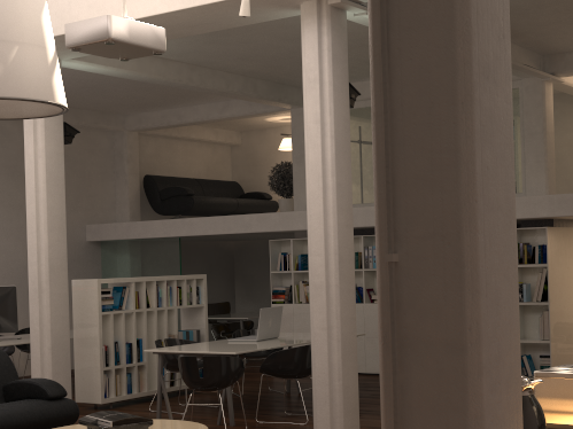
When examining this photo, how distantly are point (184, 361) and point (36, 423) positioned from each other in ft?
5.97

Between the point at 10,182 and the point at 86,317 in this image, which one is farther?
the point at 10,182

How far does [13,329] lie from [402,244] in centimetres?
1400

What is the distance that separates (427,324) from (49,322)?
11344mm

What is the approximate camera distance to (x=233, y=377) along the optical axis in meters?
12.2

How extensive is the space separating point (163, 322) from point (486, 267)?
12776 mm

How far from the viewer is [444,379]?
348cm

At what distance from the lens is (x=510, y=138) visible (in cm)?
372

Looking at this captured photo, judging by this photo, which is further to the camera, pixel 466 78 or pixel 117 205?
pixel 117 205

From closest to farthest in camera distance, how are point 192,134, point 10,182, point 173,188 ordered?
point 10,182 < point 173,188 < point 192,134

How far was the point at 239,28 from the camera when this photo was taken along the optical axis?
563 inches

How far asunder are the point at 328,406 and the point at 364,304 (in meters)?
6.81

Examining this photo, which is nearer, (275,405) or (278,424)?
(278,424)

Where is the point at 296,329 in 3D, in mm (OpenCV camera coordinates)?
(196, 2147, 18893)

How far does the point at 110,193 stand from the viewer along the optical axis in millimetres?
22273

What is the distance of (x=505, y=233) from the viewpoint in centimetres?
365

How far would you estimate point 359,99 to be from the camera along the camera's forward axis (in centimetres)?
1877

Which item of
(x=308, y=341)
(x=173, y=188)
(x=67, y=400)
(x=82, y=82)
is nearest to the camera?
(x=67, y=400)

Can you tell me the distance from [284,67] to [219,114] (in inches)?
149

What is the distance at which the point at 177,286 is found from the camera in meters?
16.4

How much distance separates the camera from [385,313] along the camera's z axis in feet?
11.9

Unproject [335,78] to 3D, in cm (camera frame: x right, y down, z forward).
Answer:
(56, -153, 1155)

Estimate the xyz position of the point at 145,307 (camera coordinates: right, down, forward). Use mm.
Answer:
(-2129, 1421, 15541)
